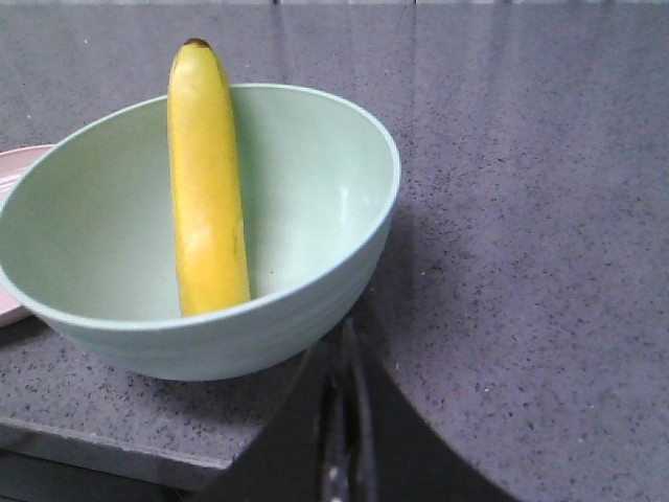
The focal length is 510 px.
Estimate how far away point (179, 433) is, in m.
0.260
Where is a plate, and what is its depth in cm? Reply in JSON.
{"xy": [24, 156], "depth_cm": 43.3}
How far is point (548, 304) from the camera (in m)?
0.302
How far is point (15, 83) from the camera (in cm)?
60.8
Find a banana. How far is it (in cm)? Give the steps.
Pixel: (212, 274)
Edge pixels: (172, 178), (237, 173)
Span in pixels = sqrt((237 - 172)**2 + (178 - 173)**2) = 65 px
True span ~ 3.7 cm
Distance from the camera = focal length * true span / span in pixels = 510 * 3.7 / 65 = 29.0 cm
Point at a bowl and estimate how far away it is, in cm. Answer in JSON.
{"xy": [87, 229], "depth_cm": 30.0}
